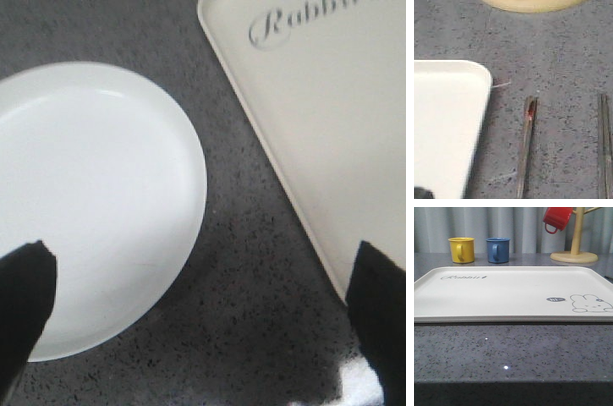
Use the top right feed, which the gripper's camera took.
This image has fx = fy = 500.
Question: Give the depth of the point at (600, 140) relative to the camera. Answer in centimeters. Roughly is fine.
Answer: about 38 cm

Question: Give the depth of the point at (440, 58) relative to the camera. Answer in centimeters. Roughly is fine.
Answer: about 49 cm

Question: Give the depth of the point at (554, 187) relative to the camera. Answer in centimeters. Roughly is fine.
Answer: about 36 cm

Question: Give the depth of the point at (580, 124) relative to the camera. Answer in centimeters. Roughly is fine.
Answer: about 40 cm

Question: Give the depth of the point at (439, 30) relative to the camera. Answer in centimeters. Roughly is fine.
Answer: about 53 cm

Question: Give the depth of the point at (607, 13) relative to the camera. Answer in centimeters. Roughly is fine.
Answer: about 53 cm

